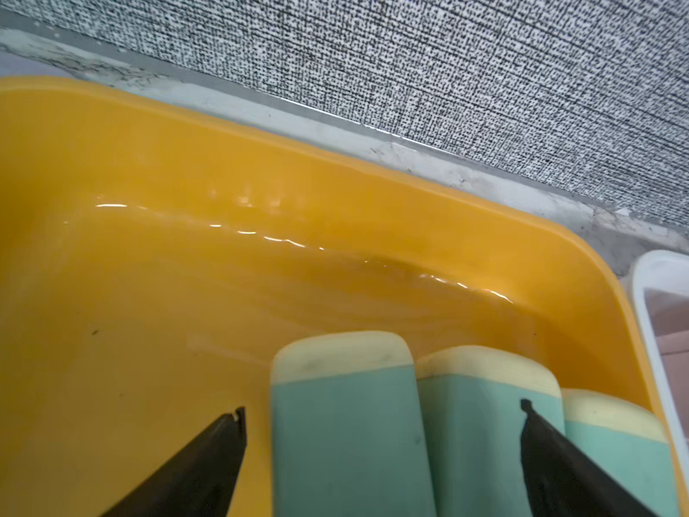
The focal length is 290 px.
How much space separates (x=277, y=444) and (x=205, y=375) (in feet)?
0.297

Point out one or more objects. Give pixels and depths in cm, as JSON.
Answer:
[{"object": "yellow bin", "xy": [131, 268], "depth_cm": 18.1}]

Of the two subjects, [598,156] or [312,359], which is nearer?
[312,359]

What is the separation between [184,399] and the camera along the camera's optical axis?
0.158 meters

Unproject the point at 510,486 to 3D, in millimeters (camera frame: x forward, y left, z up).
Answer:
(93, -57, -74)

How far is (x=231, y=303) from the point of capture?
0.181m

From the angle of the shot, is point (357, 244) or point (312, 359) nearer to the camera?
point (312, 359)

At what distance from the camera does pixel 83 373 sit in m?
0.157

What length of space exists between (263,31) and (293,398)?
27.9 centimetres

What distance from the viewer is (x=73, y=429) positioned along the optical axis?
14.8 centimetres

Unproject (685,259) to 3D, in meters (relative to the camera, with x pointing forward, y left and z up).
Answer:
(0.179, -0.242, 0.000)

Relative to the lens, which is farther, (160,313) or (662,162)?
(662,162)

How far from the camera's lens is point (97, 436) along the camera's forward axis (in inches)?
5.83

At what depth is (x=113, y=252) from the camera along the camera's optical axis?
183 millimetres

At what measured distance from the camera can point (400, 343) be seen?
0.106 meters

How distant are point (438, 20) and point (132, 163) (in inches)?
9.51

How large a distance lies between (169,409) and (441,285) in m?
0.177

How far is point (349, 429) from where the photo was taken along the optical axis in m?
0.093
